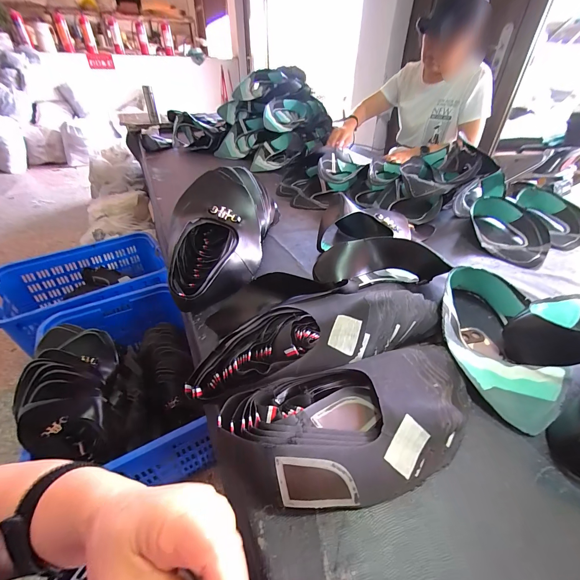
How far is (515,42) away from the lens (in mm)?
1633

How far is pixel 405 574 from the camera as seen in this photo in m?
0.23

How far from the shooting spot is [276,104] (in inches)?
50.40

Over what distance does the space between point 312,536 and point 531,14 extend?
2487 millimetres

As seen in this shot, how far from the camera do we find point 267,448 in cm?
25.2

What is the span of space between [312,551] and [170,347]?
0.86 meters

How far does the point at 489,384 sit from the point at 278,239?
502mm

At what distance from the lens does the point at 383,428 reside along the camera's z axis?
0.983 ft

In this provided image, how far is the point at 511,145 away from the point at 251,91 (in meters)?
1.93

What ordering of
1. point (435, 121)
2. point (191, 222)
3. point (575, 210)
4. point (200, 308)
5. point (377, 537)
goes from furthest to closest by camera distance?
point (435, 121)
point (575, 210)
point (191, 222)
point (200, 308)
point (377, 537)

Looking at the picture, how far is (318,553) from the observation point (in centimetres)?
24.5

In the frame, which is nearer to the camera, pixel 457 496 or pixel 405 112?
pixel 457 496

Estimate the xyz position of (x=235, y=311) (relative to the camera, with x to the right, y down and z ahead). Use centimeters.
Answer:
(-9.1, 3.5, 48.5)

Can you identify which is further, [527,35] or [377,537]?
[527,35]

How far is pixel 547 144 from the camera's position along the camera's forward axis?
78.28 inches

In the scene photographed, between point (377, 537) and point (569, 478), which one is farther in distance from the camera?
point (569, 478)

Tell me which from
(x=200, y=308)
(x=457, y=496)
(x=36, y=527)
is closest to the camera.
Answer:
(x=36, y=527)

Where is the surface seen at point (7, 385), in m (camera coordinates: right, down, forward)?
(-1.157, 0.391, 1.198)

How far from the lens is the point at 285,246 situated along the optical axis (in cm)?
65.9

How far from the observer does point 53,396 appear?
0.65m

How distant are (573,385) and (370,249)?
0.32m

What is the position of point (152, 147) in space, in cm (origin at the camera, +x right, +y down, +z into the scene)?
(-67.0, -69.5, 141.9)

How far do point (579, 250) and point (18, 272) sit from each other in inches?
80.19
